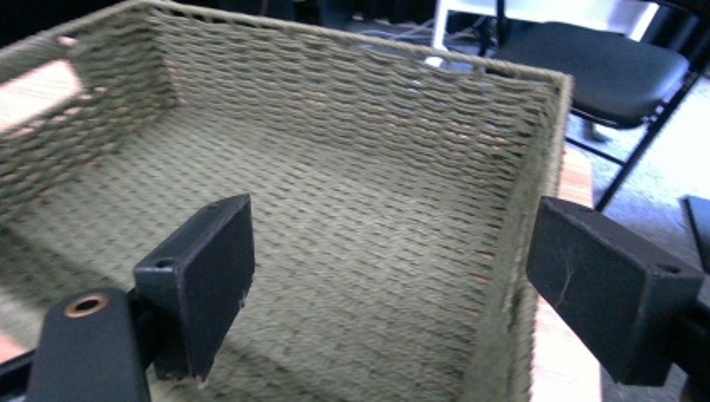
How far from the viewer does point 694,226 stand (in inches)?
42.89

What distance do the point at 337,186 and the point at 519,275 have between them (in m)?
0.201

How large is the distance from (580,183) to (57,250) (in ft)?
1.471

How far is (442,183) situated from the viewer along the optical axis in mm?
328

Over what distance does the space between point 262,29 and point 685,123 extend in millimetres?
1836

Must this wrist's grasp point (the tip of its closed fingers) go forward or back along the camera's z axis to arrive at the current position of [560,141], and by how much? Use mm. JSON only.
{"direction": "forward", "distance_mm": 73}

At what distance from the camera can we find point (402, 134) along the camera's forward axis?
12.55 inches

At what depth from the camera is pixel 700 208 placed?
1127 millimetres

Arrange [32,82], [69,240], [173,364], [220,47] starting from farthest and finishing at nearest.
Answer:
[32,82]
[220,47]
[69,240]
[173,364]

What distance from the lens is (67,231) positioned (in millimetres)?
297

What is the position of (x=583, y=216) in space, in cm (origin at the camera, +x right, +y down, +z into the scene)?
(5.2, 0.4, 8.3)

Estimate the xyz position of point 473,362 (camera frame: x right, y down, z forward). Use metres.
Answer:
(0.069, 0.094, 0.210)

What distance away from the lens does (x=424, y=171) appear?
338mm

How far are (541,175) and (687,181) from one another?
1473 millimetres

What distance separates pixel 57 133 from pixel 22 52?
65 mm

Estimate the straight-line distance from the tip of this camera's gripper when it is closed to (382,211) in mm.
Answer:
196

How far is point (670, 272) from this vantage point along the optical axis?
0.206 ft

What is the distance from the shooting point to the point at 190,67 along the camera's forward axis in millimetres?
374

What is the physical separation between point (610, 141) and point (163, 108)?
1.484m

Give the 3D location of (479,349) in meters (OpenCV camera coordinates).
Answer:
(0.070, 0.083, 0.203)

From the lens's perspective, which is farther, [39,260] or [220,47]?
[220,47]

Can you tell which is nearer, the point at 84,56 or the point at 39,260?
the point at 39,260

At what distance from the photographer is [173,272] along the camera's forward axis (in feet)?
0.202

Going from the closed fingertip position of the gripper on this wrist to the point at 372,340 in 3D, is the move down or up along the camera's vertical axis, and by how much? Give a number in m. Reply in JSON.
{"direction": "down", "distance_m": 0.084}

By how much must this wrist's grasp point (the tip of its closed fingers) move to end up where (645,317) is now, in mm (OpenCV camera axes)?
(42, 14, -50)

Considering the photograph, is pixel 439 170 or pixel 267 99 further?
pixel 267 99

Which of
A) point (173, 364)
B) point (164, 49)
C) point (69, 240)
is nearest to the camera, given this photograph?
point (173, 364)
